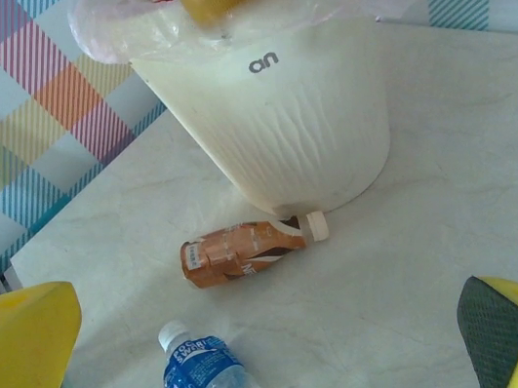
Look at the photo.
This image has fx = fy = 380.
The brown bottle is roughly 5.4 centimeters across.
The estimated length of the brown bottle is 16.2 centimeters.
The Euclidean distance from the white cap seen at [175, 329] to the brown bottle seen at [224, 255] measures 8.7 centimeters.
